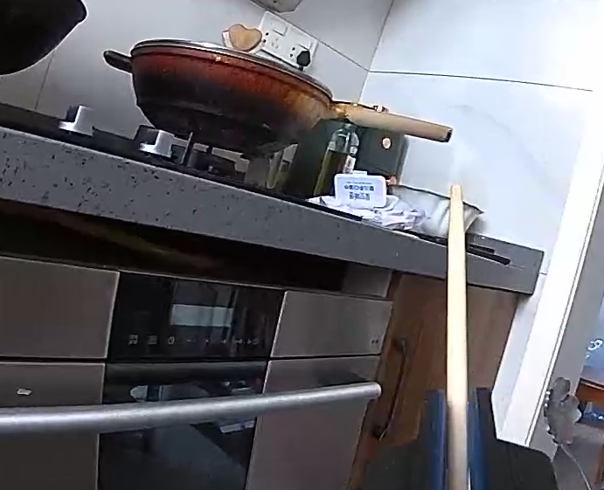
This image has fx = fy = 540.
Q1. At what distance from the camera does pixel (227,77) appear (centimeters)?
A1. 68.6

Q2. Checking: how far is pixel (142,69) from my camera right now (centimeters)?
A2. 73.4

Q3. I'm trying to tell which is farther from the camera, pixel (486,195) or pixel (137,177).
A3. pixel (486,195)

